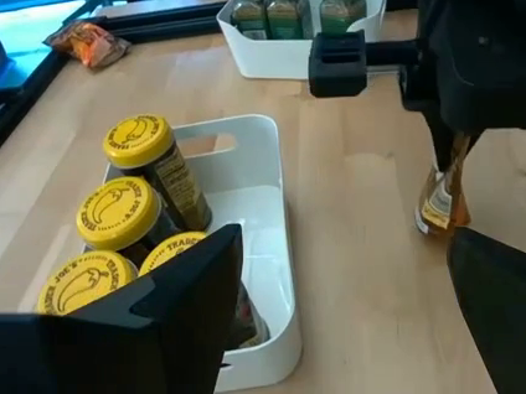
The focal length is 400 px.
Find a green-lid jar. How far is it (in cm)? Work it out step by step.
Position in the image: (343, 5)
Endpoints: (321, 1), (365, 1)
Apparent size = 365 - 321 = 44 px
Real size: about 4.8 cm
Distance = focal length * real size / apparent size = 400 * 4.8 / 44 = 43.6 cm
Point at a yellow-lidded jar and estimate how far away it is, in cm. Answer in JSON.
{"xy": [139, 144], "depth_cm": 27.9}
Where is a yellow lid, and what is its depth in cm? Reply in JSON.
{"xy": [98, 271], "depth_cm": 20.8}
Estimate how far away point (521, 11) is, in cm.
17.1
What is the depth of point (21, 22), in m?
3.013
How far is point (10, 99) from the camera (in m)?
0.540
